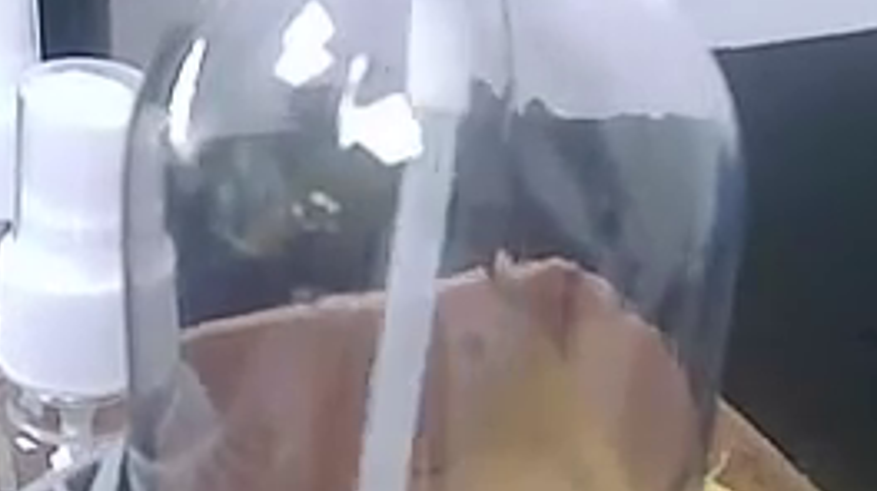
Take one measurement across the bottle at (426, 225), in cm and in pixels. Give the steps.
Physical span ≈ 4.1 cm
Opposite edges: (127, 225), (739, 225)
Apparent span = 739 - 127 = 612 px
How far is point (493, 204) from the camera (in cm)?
9.1
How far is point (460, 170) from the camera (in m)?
0.091
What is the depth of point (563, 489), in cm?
9.7
